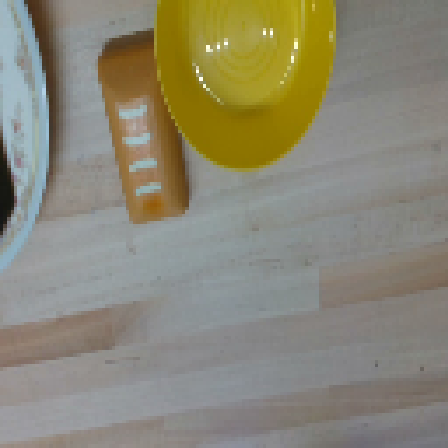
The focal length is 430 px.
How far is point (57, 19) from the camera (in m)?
0.33
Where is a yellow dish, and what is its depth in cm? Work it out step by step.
Location: (243, 82)
Edges: (162, 85), (327, 85)
Size in the image = 327 − 162 = 165 px
Actual size ≈ 11.7 cm
Distance from the camera = focal length × actual size ÷ size in the image = 430 × 11.7 ÷ 165 = 30.5 cm
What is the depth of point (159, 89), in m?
0.32
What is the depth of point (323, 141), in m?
0.35
